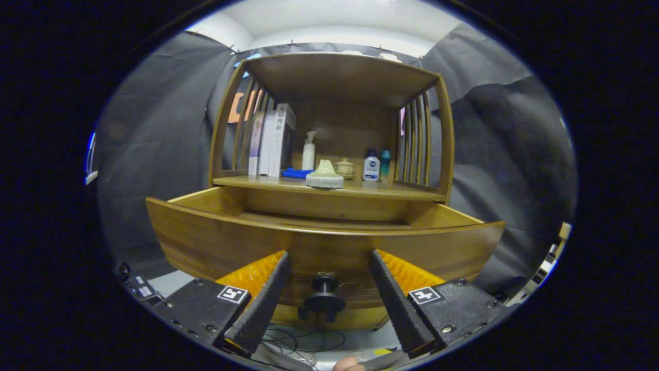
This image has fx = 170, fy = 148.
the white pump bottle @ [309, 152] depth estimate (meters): 0.591
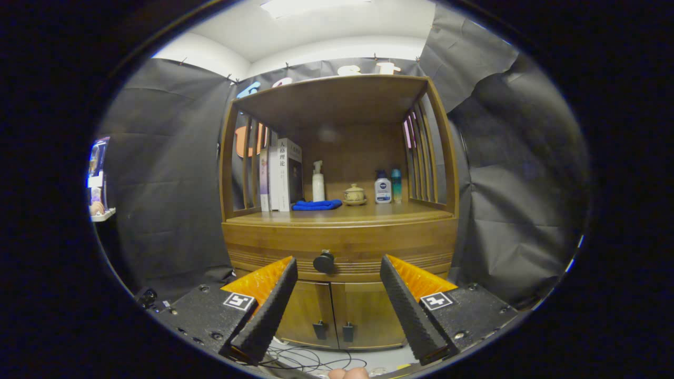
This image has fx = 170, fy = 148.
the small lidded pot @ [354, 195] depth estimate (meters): 0.581
